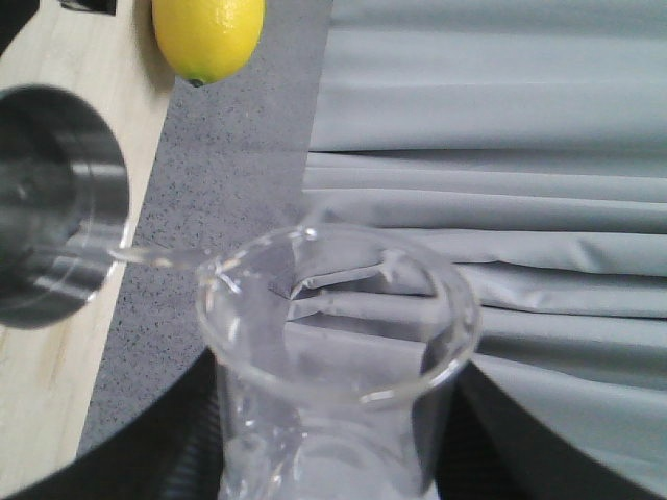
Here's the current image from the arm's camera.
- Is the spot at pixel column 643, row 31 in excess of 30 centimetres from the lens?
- Yep
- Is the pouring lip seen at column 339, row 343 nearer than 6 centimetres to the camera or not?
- Nope
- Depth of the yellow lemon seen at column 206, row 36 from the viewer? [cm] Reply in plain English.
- The range from the camera to the yellow lemon seen at column 206, row 36 is 28.7 centimetres.
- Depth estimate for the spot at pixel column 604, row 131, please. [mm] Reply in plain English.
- The camera is separated from the spot at pixel column 604, row 131 by 612 millimetres.
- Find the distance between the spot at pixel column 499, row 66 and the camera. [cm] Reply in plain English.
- Along the camera's viewing axis, the spot at pixel column 499, row 66 is 67.8 centimetres out.
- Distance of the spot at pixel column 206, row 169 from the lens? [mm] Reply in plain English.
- The spot at pixel column 206, row 169 is at a depth of 430 millimetres.
